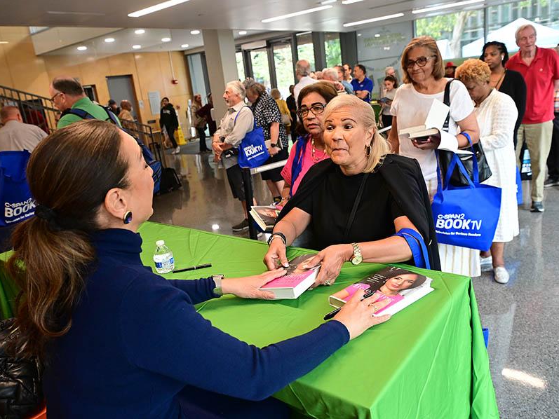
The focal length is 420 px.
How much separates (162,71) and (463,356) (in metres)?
15.8

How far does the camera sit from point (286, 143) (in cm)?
509

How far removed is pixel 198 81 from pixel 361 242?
52.3ft

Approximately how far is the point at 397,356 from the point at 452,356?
336 mm

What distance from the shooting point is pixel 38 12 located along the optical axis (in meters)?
5.89

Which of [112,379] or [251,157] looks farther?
[251,157]

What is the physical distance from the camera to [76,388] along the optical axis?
91 centimetres

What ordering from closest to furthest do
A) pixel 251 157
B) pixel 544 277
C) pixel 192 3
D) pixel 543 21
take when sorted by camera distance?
1. pixel 544 277
2. pixel 251 157
3. pixel 192 3
4. pixel 543 21

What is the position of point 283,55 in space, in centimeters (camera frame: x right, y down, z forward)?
(12, -542, 1457)

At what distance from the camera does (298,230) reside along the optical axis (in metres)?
1.94

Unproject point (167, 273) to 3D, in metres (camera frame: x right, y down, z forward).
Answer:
(-0.47, 0.27, 1.73)

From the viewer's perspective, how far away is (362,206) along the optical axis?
180 cm

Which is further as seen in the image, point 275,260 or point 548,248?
point 548,248

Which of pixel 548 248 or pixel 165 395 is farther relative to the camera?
pixel 548 248

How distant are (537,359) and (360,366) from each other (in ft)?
5.41

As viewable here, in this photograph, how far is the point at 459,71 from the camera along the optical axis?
287 cm

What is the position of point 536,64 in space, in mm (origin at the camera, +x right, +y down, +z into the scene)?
(2509, -1419, 4074)

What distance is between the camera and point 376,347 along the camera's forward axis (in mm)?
1056

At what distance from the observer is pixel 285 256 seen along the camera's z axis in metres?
1.65

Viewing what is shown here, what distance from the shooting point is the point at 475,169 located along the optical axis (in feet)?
7.64

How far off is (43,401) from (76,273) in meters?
1.00

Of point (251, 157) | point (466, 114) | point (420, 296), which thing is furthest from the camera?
point (251, 157)

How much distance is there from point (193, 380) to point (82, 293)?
11.9 inches
